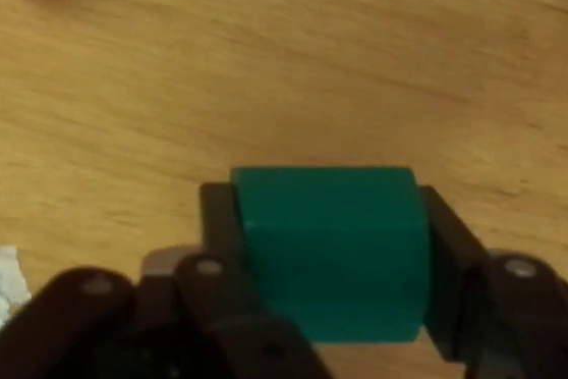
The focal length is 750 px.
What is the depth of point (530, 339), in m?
0.099
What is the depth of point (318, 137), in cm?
19.5
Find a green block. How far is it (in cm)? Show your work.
Position in the image: (332, 255)
Edges: (331, 167), (331, 343)
Size in pixels = 343 − 167 = 176 px
Actual size ≈ 3.7 cm
Distance = focal length × actual size / size in pixels = 750 × 3.7 / 176 = 15.8 cm
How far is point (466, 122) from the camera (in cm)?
19.7
